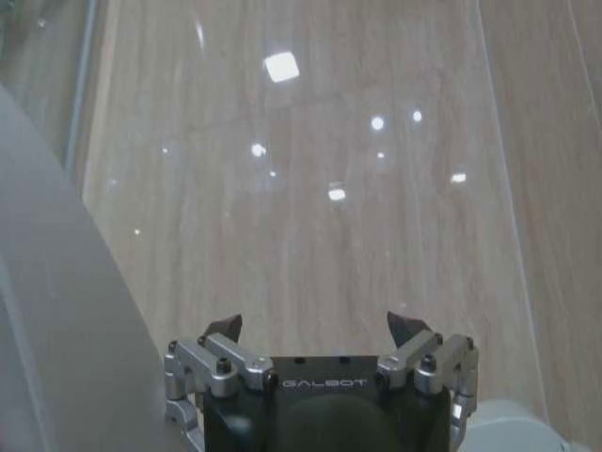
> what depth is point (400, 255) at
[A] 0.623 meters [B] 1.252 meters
A
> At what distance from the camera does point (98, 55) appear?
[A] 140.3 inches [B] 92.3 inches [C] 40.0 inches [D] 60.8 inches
C
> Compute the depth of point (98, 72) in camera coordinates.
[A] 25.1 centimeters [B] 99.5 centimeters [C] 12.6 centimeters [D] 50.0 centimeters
B
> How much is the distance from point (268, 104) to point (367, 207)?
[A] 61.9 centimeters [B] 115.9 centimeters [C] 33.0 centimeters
C
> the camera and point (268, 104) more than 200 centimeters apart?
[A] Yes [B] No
B
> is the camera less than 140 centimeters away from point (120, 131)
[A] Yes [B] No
A
